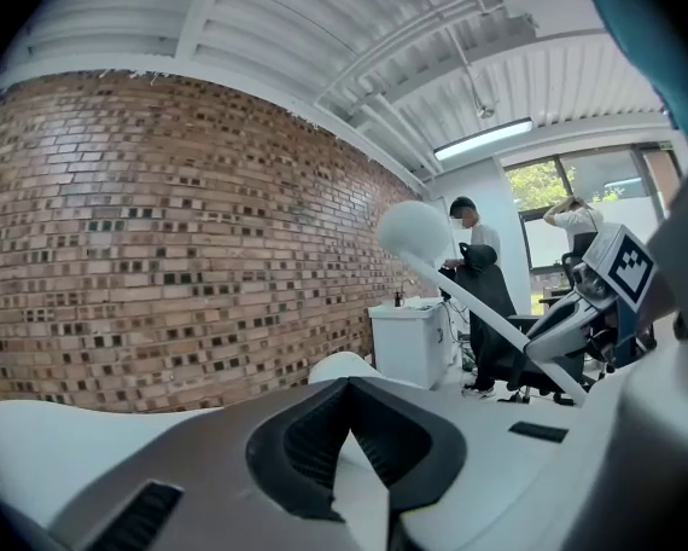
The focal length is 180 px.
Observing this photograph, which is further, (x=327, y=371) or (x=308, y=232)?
(x=308, y=232)

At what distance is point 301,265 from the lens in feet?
3.750

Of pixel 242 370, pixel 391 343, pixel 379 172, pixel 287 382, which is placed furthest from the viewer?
pixel 379 172

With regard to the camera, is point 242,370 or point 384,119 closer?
point 242,370

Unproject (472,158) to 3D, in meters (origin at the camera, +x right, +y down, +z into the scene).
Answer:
(1.990, -1.831, 2.224)

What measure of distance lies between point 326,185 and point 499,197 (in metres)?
2.572

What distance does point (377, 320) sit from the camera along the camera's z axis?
4.941 ft

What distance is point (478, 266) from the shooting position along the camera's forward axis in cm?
99.7

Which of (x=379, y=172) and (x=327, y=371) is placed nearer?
(x=327, y=371)

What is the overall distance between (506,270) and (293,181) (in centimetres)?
288.9

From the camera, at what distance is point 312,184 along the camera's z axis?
4.188ft

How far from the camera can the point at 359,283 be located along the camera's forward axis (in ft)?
4.940

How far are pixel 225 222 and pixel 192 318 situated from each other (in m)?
0.500

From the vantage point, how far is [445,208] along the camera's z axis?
107.18 inches

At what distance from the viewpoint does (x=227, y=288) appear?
819mm

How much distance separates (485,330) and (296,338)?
1094 mm

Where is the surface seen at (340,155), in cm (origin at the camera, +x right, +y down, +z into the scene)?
(-2.9, -113.7, 155.7)

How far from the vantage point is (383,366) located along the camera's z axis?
1.466 metres

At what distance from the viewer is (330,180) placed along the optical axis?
1413mm

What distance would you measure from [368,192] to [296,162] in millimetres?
845

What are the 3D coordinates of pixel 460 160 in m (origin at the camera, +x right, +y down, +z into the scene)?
(1.852, -1.858, 2.359)

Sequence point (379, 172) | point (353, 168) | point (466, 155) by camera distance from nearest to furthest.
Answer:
point (353, 168) → point (379, 172) → point (466, 155)

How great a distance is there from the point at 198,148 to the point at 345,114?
1720mm
